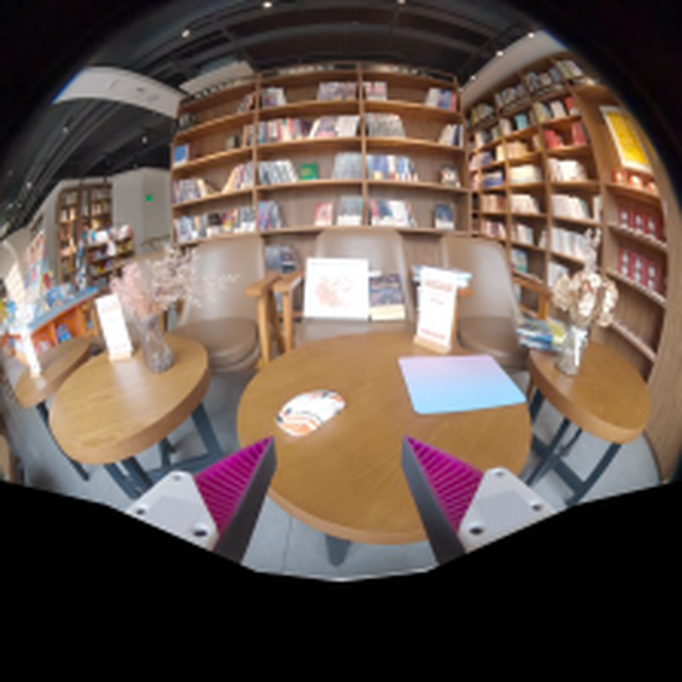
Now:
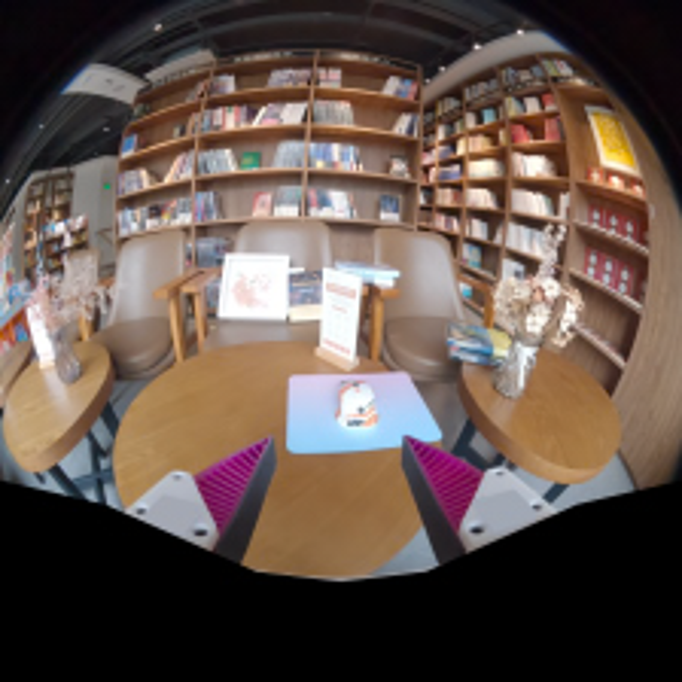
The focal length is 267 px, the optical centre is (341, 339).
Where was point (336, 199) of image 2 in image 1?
[395, 208]
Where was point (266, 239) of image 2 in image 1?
[343, 245]
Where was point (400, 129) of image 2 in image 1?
[446, 140]
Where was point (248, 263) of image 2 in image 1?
[329, 266]
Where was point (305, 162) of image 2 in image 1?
[364, 174]
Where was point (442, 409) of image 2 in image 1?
hidden
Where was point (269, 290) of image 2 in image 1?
[351, 292]
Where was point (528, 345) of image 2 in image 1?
[580, 329]
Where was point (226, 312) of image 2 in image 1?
[311, 311]
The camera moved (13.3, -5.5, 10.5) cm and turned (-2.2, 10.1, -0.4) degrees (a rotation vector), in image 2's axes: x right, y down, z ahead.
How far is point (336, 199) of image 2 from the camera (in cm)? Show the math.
Match in image 1: (395, 208)
Lens distortion: too large to triangulate
Depth ~ 175.9 cm
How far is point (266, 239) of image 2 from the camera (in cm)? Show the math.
Match in image 1: (343, 245)
Lens distortion: too large to triangulate
Depth ~ 109.1 cm
